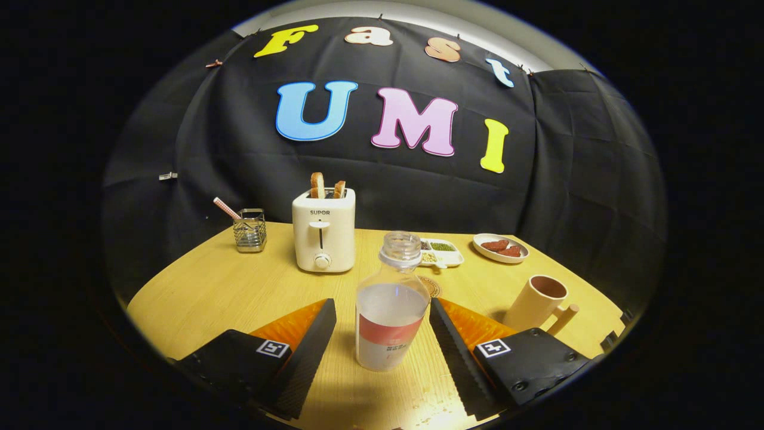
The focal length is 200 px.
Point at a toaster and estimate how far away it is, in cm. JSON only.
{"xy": [322, 215], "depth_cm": 34.2}
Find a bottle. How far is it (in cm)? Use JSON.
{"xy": [394, 296], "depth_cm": 13.5}
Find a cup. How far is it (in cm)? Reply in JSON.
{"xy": [539, 299], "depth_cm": 19.3}
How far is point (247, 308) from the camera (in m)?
0.234
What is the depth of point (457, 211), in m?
0.844
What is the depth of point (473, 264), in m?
0.486
